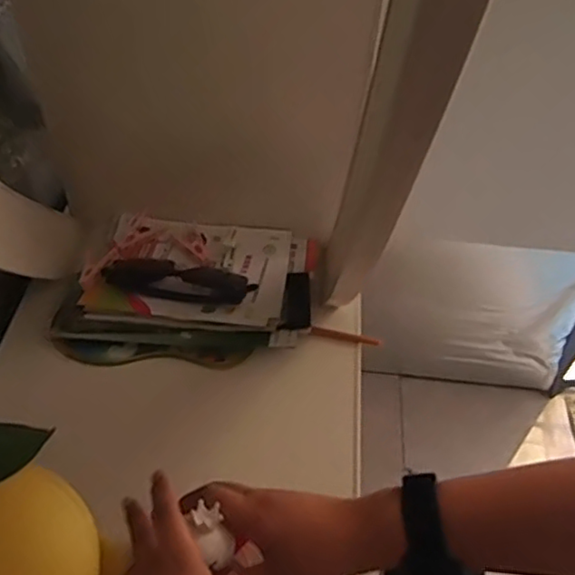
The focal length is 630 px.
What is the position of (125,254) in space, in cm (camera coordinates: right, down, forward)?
(-16.4, -3.3, 63.9)

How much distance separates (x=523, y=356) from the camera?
1.390 meters

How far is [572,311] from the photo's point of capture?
128.7cm

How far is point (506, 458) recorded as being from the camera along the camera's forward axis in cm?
138.8

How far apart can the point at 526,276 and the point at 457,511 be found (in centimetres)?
95.5

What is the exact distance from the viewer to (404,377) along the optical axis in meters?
1.450

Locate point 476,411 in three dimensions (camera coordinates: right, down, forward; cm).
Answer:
(42.6, 27.9, 143.0)

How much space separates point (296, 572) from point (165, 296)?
0.290 meters

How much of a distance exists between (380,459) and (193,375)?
2.812 ft

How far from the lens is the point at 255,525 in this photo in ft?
1.317

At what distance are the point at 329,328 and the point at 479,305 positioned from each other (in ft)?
2.658

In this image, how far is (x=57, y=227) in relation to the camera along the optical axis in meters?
0.582

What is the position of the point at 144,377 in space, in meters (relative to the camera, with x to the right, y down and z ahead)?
(-0.127, 0.080, 0.562)

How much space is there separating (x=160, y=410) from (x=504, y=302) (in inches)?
37.57

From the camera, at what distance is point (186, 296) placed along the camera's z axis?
1.963 ft

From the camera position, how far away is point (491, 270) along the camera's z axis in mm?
1275

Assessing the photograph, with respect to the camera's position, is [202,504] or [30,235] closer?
[202,504]

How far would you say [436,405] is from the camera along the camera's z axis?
56.06 inches

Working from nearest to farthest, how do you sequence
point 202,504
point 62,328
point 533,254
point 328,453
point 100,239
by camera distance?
point 202,504, point 328,453, point 62,328, point 100,239, point 533,254

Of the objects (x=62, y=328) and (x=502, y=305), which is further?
(x=502, y=305)

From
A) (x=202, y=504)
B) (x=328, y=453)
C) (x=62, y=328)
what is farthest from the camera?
(x=62, y=328)

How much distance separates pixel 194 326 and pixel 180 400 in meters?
0.072

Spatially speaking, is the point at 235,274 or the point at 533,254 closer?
the point at 235,274
